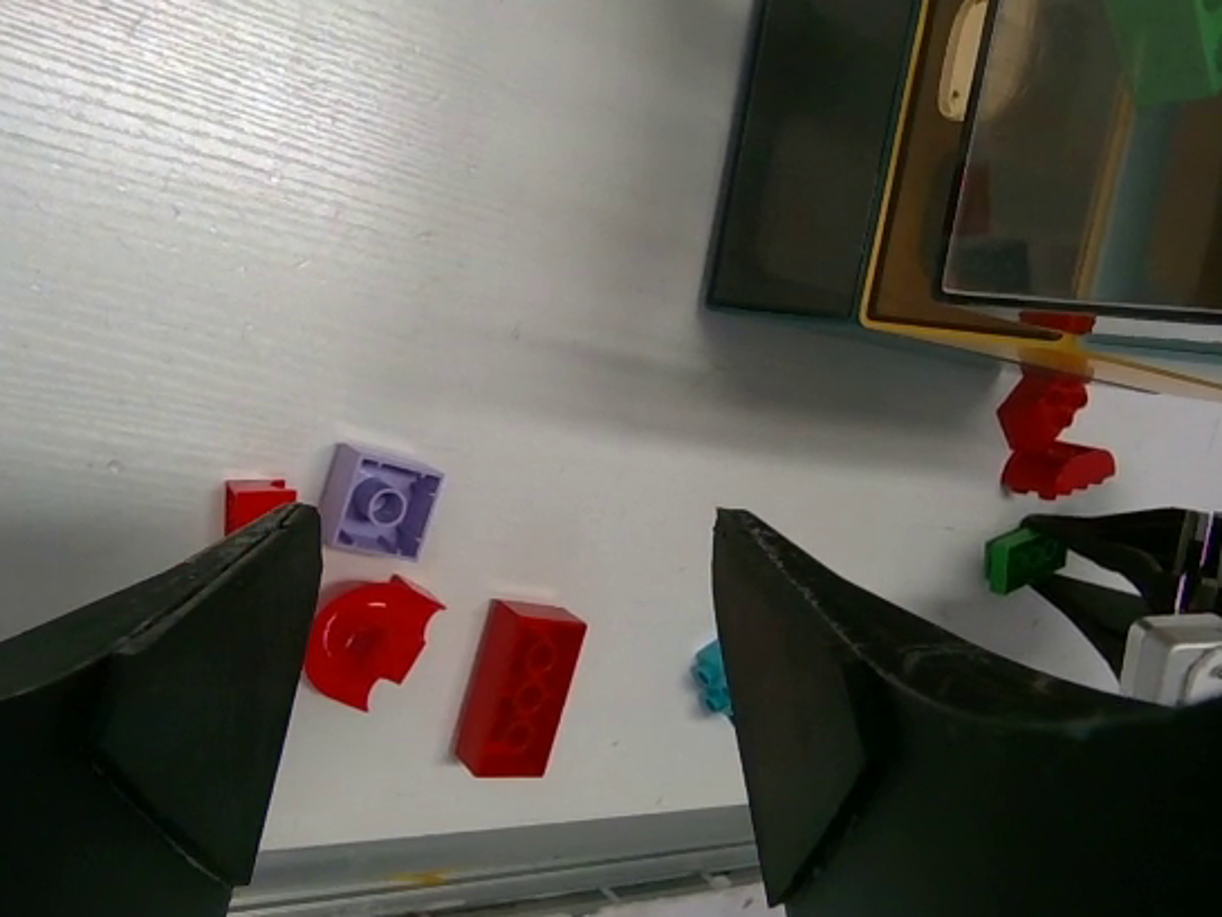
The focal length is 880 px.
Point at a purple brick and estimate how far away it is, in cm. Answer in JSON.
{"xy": [382, 503], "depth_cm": 29.9}
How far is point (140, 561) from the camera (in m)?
0.275
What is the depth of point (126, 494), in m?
0.270
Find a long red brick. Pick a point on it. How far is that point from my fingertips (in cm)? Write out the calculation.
Where the fingertips would meet: pixel (511, 527), depth: about 14.9 cm
Long red brick: pixel (521, 684), depth: about 33.3 cm
Ahead = object depth - fingertip depth = 33.3 - 14.9 = 18.4 cm
Right of the fingertips: about -0.3 cm
Down from the fingertips: about 8.0 cm
Total distance = sqrt(ahead^2 + right^2 + down^2) = sqrt(18.4^2 + (-0.3)^2 + 8.0^2) = 20.1 cm
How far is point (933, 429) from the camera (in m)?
0.468
